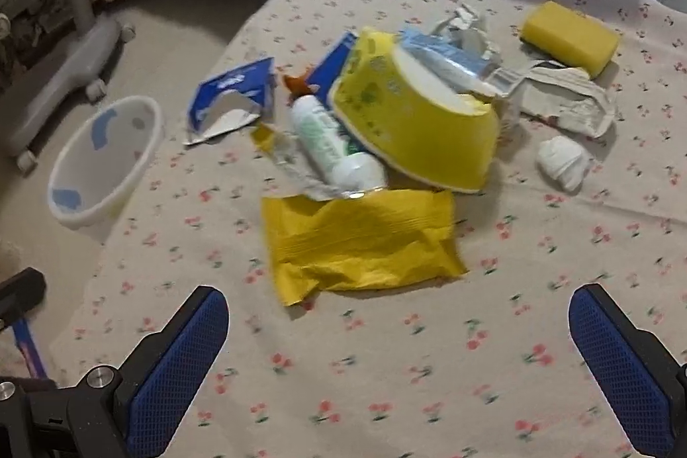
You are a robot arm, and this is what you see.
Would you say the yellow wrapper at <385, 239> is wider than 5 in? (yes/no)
no
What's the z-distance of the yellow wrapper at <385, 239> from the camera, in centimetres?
~25 cm
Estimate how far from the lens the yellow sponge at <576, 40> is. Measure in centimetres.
~34 cm
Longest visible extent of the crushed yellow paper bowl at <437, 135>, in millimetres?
~119 mm
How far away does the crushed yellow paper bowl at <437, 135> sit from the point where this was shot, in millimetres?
~247 mm
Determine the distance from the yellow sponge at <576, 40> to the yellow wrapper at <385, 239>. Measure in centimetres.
~26 cm
